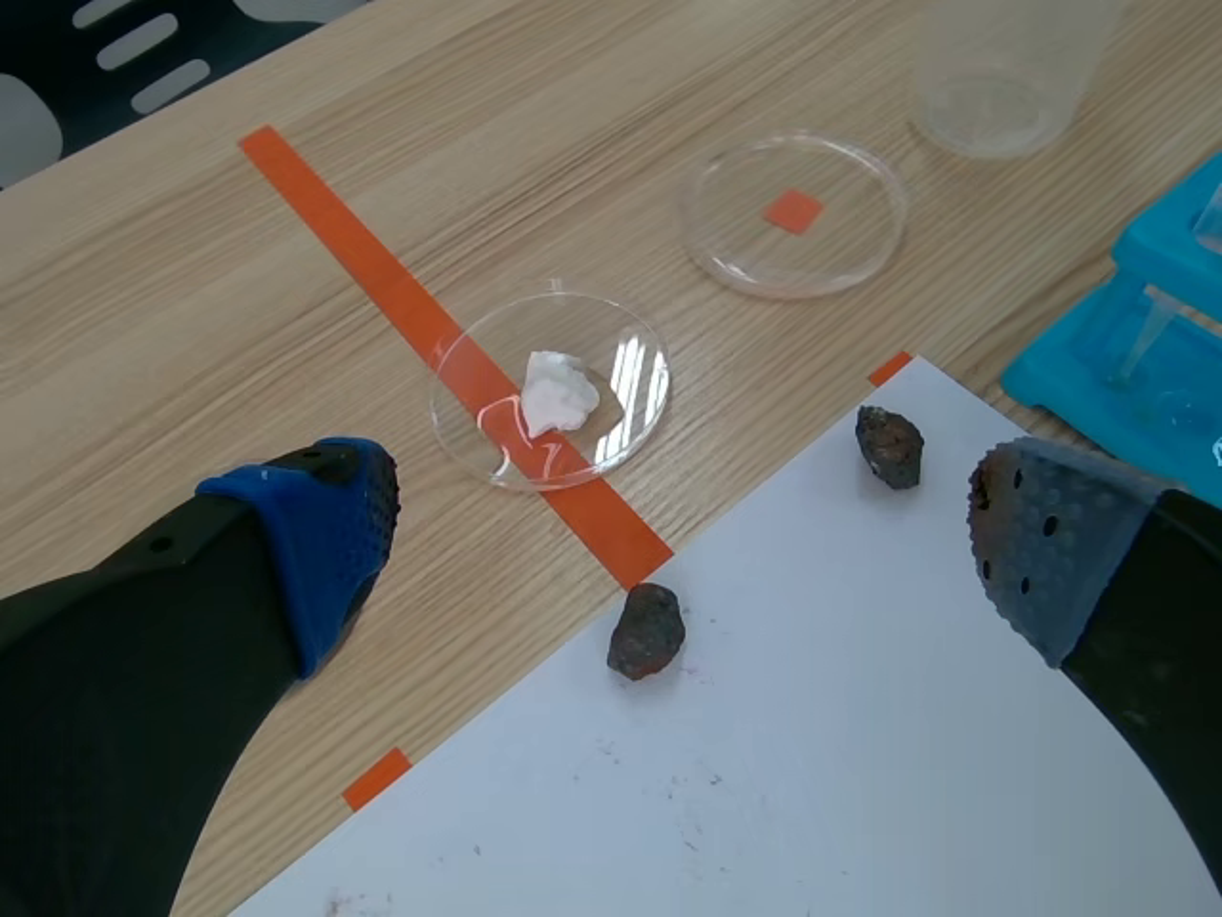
<question>Within the frame, could more equal-width items be lined up side by side to the left of the white paper at pixel (x=854, y=746) than to its right?</question>
<answer>yes</answer>
<question>Of two statements, 'the white paper at pixel (x=854, y=746) is left of the centre' and 'the white paper at pixel (x=854, y=746) is right of the centre', which is false, the first or the second?</question>
<answer>the first</answer>
